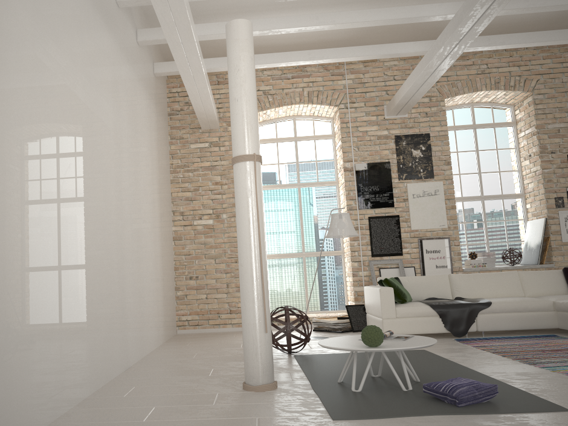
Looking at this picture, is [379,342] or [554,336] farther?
[554,336]

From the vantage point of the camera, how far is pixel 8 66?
3100 millimetres

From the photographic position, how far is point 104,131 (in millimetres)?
5191

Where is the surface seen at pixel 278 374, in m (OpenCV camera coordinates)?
(-0.05, 1.48, 4.98)

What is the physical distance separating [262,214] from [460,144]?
676 cm

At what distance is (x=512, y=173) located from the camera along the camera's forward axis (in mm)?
10222

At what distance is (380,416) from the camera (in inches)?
135

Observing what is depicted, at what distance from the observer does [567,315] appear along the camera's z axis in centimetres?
690

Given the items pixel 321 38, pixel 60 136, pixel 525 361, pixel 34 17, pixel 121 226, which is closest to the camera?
pixel 34 17

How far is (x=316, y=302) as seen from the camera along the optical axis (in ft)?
32.1

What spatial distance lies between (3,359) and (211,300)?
20.4ft

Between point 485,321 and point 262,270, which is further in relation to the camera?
point 485,321

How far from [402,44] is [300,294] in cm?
449

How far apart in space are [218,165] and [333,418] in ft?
21.1

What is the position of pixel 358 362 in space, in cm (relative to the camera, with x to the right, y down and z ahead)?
(72, 147, 545)

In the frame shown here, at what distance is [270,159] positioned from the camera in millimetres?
10057

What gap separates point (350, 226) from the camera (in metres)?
7.43

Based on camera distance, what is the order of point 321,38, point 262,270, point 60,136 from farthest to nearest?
point 321,38 > point 262,270 > point 60,136

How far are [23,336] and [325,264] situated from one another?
717 cm

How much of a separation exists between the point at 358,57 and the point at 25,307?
653cm

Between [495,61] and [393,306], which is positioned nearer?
[393,306]

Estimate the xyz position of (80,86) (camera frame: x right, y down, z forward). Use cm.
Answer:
(-176, -110, 450)

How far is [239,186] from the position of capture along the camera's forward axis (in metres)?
4.48
